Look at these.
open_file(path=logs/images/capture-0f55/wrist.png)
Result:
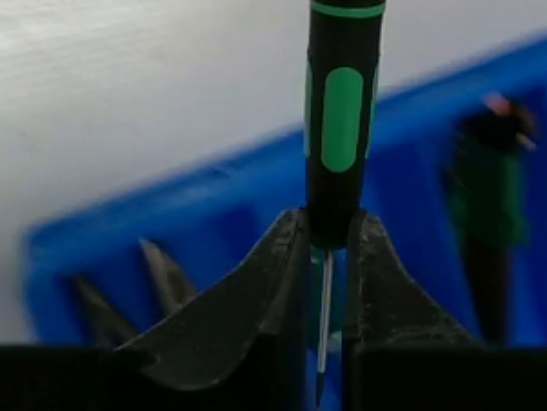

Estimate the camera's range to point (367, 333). That's 84mm.
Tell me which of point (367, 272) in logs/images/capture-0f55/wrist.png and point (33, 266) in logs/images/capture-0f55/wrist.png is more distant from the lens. It would be point (33, 266) in logs/images/capture-0f55/wrist.png.
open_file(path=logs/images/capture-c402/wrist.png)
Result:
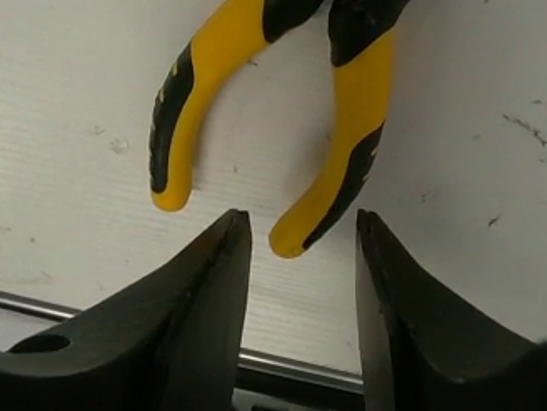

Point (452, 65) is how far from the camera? Approximately 155mm.
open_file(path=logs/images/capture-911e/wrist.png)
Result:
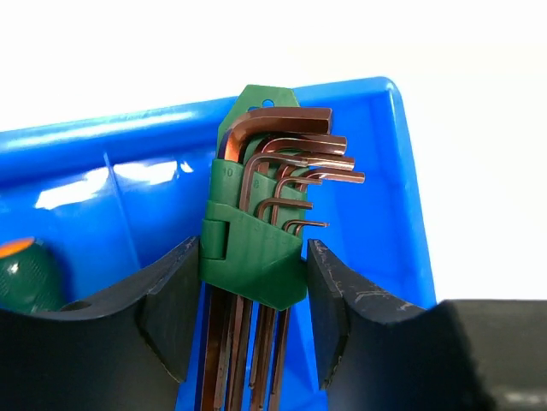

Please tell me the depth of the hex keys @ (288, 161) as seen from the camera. It's 136mm away.
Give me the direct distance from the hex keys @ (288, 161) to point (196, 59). ~148mm
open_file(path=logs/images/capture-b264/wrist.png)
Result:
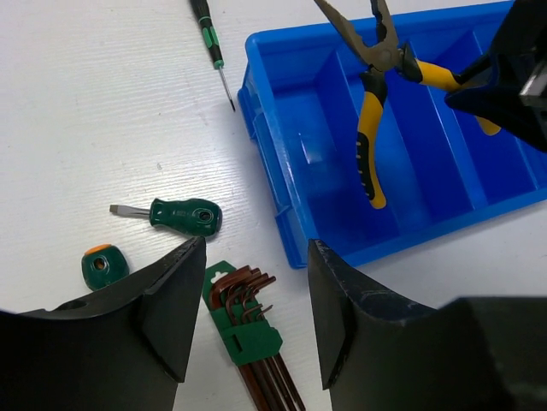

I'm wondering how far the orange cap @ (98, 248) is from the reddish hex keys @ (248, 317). About 137mm, straight-line.
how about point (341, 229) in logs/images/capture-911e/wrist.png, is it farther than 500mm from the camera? No
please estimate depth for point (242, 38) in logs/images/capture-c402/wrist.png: Close to 145mm.
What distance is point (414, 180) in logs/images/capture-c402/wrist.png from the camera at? The depth is 186mm.
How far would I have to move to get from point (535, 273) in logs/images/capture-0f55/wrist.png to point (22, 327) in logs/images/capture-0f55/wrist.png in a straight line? Around 269mm.
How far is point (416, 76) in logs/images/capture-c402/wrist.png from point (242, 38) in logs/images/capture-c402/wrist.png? Looks like 45mm.
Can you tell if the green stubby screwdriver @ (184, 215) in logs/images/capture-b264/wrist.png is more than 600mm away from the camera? No
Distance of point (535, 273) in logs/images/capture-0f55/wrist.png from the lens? Close to 401mm.
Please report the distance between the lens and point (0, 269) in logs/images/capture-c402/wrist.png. Its depth is about 266mm.
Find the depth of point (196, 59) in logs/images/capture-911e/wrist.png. 239mm.
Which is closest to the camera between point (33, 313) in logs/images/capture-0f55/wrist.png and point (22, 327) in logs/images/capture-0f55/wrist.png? Point (33, 313) in logs/images/capture-0f55/wrist.png, by the look of it.
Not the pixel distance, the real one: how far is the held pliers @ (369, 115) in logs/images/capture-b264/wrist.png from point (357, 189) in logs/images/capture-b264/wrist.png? The distance is about 126mm.
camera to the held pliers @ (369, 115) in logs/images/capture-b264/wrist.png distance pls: Close to 223mm.
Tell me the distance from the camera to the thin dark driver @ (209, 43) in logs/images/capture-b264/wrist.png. I'd estimate 338mm.
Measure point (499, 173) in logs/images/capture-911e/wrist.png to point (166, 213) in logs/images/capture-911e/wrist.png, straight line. Straight line: 363mm.
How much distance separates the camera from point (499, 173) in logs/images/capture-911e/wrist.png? Roughly 373mm.
